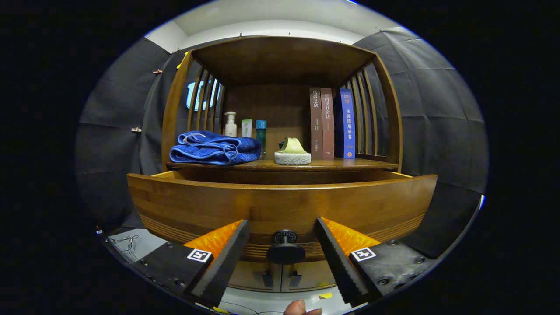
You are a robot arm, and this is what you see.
**Is the spot at pixel 356,254 nearer to the camera than the grey sponge at pixel 292,153, or the other way round?**
The spot at pixel 356,254.

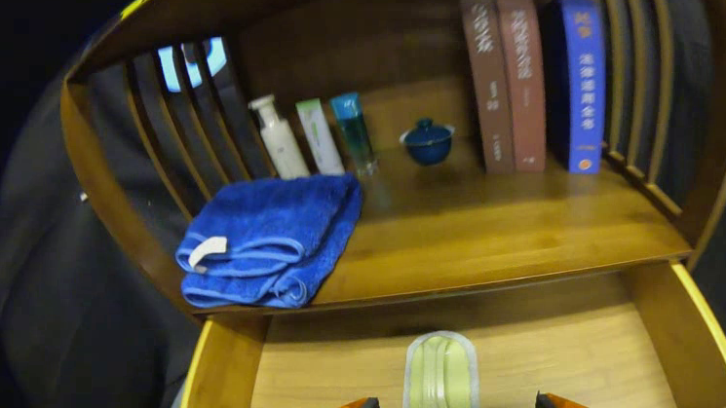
**Is the spot at pixel 322,169 nearer to the camera than the folded blue towel at pixel 269,241, or the other way round?**
The folded blue towel at pixel 269,241.

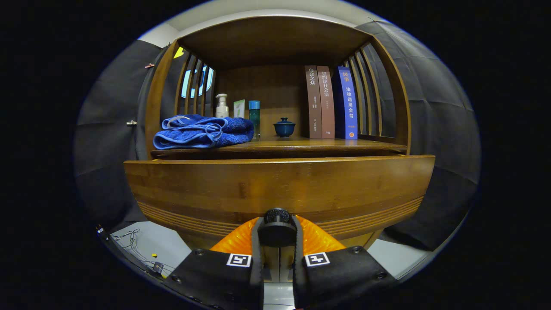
**Is the white pump bottle at pixel 222,106 nearer to the camera than the spot at pixel 341,173, or the other way round?**
The spot at pixel 341,173.

